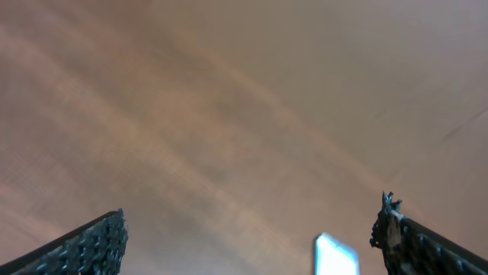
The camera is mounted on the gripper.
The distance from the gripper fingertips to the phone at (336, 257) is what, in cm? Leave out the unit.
35.3

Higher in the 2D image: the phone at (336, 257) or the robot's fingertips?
the robot's fingertips

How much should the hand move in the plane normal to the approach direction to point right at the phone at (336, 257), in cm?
right 14.2, down 26.1

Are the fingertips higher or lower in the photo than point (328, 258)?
higher

